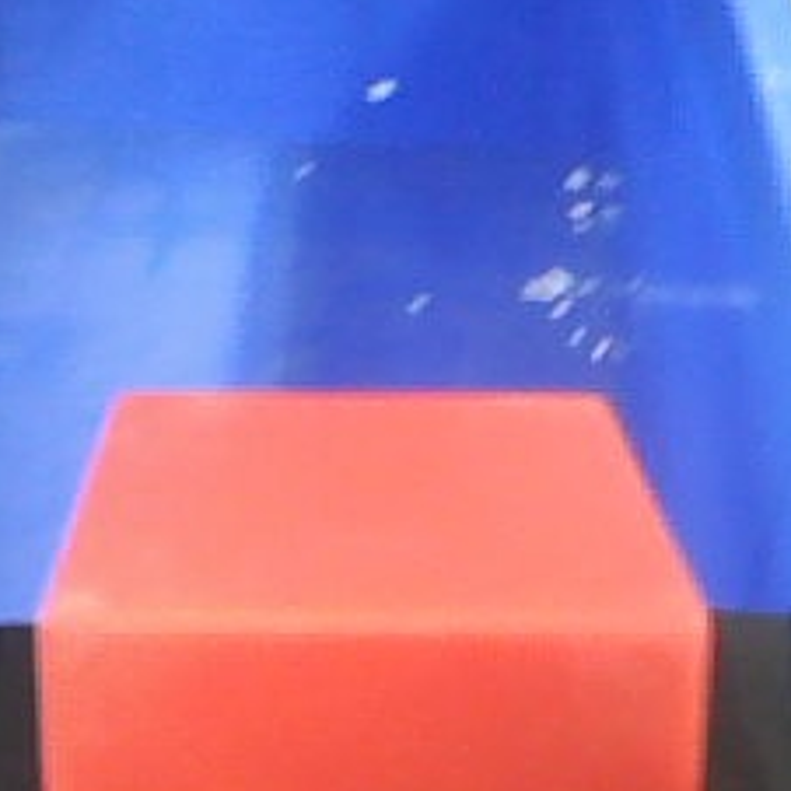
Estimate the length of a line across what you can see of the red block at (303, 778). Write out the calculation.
Real span ≈ 3.2 cm
Endpoints: (43, 778), (705, 778)
Span in pixels = 705 − 43 = 662 px
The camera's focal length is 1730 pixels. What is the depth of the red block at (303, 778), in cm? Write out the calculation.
Distance from the camera = focal length × real span / span in pixels = 1730 × 3.2 / 662 = 8.4 cm
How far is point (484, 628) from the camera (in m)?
0.081
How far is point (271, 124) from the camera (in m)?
0.654
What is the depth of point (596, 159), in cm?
64.0
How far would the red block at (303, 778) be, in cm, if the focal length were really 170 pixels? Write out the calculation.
Distance from the camera = focal length × real span / span in pixels = 170 × 3.2 / 662 = 0.8 cm
